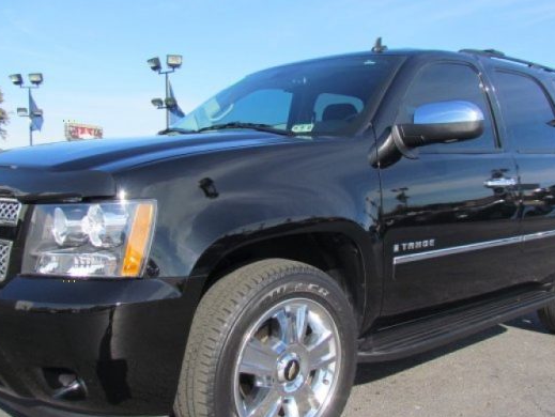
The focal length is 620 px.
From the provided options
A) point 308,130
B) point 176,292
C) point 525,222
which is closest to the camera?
point 176,292

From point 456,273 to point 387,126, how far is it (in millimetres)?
942

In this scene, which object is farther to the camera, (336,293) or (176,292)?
(336,293)

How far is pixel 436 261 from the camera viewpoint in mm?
3302

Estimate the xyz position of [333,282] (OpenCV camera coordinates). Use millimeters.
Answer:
(248, 332, 2769)

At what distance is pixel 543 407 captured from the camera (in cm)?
333

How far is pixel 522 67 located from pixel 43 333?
382cm

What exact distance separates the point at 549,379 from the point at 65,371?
295 centimetres

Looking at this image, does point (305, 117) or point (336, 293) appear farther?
point (305, 117)

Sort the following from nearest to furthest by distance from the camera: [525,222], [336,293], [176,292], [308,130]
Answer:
[176,292], [336,293], [308,130], [525,222]

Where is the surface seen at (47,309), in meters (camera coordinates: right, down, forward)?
(-0.79, 0.35, 2.14)

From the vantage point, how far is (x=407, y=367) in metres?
3.98

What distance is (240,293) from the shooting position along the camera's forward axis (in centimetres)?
242

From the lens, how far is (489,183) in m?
3.63

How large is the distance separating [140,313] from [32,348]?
41 centimetres

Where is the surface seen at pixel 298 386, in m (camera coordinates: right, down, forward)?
(0.09, 0.79, 2.73)

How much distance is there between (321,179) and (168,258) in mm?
844

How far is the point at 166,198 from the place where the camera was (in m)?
2.30

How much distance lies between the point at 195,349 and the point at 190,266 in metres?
0.32

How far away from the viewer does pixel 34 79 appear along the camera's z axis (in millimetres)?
28425

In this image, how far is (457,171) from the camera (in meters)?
3.43

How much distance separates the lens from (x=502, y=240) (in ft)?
12.3

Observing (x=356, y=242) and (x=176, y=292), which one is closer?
(x=176, y=292)
